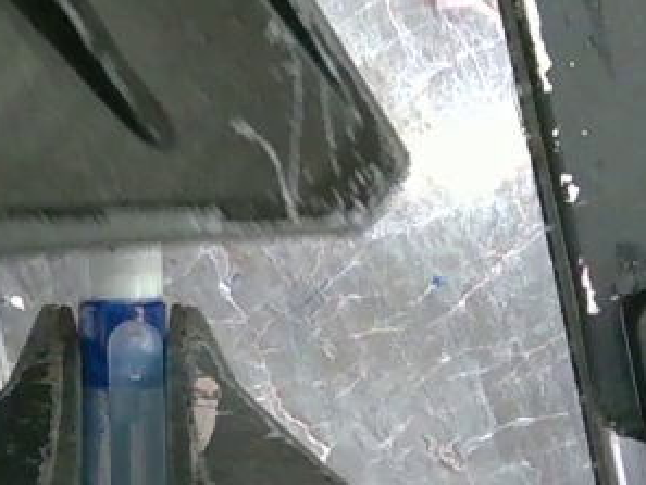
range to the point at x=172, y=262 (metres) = 0.284
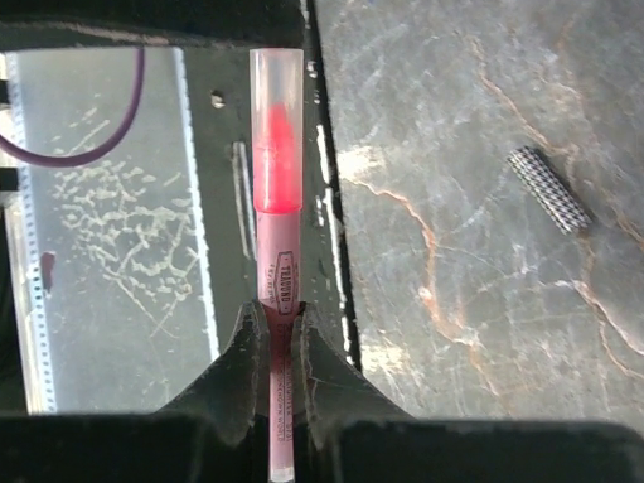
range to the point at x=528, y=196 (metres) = 0.208
